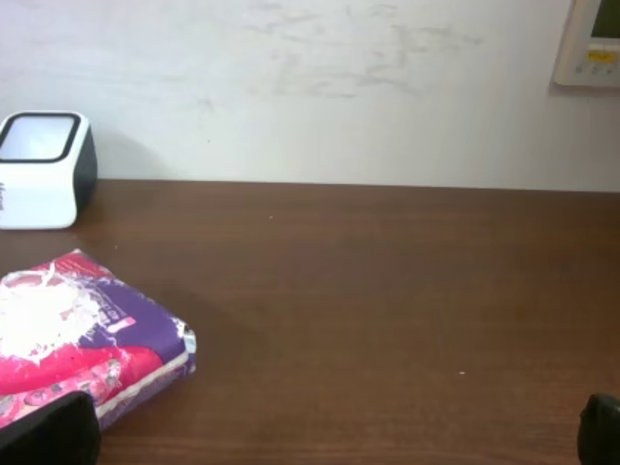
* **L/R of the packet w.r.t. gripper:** left
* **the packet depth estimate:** 25.8 cm
